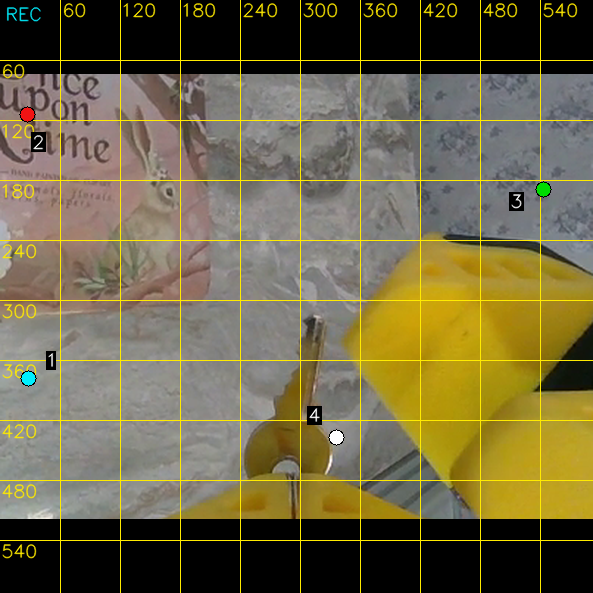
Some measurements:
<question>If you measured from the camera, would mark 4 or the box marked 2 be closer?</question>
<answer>the box marked 2</answer>
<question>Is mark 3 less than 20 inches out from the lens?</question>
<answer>nope</answer>
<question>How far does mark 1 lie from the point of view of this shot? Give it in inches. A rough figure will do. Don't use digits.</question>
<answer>thirteen inches</answer>
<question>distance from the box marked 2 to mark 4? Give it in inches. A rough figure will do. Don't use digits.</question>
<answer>sixteen inches</answer>
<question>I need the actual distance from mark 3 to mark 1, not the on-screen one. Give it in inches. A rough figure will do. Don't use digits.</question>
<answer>twenty-three inches</answer>
